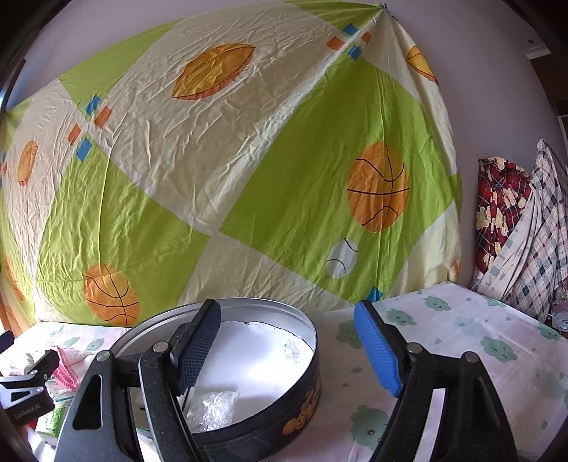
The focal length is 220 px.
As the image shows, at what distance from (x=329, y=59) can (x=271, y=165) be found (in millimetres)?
252

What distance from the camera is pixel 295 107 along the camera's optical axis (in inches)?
11.99

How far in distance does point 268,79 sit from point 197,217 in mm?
263

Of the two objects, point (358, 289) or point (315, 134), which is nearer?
point (315, 134)

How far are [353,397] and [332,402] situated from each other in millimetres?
24

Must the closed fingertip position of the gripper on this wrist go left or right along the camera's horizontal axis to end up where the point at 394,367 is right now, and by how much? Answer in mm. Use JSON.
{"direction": "right", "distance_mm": 38}

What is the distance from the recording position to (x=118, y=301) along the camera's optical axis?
32.6cm

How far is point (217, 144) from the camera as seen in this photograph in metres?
0.30

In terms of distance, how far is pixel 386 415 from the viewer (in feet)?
0.49

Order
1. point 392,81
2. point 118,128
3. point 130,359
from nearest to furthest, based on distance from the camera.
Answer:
point 130,359 → point 118,128 → point 392,81

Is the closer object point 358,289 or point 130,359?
point 130,359

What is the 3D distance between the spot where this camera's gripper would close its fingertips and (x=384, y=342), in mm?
65

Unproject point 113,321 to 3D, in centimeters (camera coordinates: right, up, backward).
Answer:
(-37.7, -16.7, -34.1)

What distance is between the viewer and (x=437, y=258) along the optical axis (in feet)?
1.24

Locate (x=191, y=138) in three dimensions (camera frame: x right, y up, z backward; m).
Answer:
(-0.150, 0.167, -0.291)

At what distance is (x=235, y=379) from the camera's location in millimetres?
234

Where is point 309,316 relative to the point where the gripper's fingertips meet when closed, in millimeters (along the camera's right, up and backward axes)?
(41, -95, -254)

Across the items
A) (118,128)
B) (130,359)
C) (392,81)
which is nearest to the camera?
(130,359)

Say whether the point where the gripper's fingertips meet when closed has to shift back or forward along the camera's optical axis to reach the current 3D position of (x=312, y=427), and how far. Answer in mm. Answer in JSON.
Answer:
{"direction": "forward", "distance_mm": 26}

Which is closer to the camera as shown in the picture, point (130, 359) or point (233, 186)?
point (130, 359)

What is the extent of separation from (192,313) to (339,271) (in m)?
0.27

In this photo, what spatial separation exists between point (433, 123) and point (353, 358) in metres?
0.48

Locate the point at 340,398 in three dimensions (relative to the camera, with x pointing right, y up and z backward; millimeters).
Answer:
(59, -167, -189)

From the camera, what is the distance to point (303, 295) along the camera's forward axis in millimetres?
388

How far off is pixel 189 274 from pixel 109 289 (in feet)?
0.59

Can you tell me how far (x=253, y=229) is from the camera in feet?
1.16

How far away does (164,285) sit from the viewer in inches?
13.44
